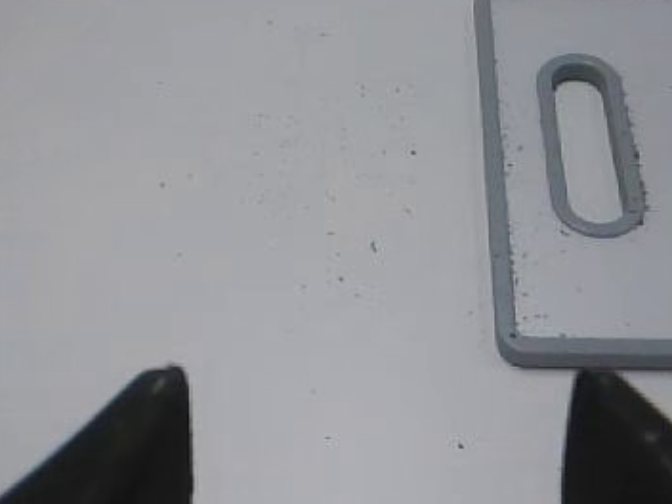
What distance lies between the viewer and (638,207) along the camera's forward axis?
404 mm

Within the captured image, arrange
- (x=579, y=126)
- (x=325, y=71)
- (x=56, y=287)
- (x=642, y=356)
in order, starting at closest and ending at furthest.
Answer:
(x=642, y=356), (x=56, y=287), (x=579, y=126), (x=325, y=71)

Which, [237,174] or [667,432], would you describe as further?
[237,174]

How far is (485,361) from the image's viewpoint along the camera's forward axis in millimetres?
376

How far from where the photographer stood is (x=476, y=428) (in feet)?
1.183

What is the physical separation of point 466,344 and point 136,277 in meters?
0.145

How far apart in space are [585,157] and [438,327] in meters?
0.113

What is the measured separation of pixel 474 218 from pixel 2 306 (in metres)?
0.208

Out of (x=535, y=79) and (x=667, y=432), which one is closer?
(x=667, y=432)

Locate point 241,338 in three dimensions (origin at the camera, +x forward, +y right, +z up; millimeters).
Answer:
(390, -39, -36)

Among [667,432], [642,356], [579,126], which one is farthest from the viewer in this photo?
[579,126]

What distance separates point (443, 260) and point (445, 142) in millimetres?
69

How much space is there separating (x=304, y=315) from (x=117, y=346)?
78 mm

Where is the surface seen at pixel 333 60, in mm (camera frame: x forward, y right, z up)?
(482, -2, 100)

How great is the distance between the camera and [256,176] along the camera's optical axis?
1.443 ft

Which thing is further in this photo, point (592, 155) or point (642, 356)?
point (592, 155)

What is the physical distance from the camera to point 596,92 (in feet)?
1.491

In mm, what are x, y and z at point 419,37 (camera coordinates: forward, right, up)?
(487, 44, 113)

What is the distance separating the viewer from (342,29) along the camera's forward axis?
49.6 centimetres

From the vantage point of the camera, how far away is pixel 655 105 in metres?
0.439

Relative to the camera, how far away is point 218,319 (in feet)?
1.299

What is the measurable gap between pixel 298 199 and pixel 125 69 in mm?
131

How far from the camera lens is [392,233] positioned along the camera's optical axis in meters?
0.415
